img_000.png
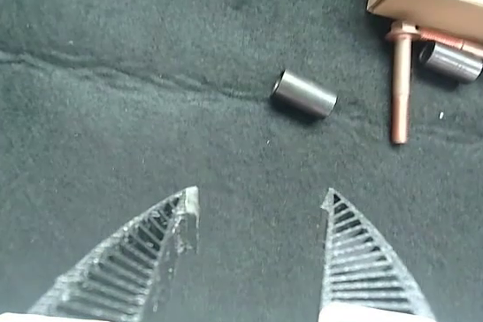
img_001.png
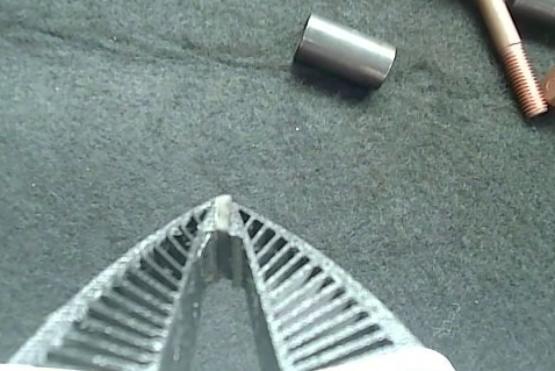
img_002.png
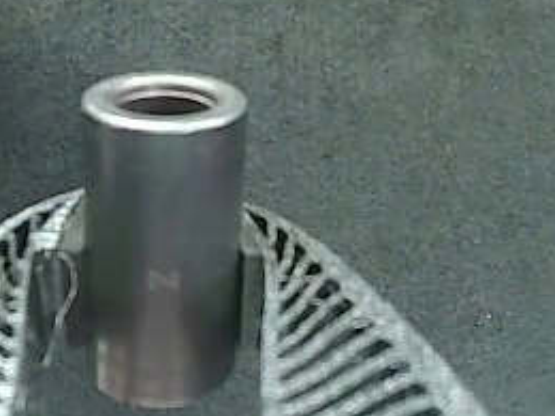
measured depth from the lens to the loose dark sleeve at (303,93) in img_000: 8.7 inches
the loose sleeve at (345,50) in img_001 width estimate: 0.7 inches
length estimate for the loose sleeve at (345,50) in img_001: 1.3 inches
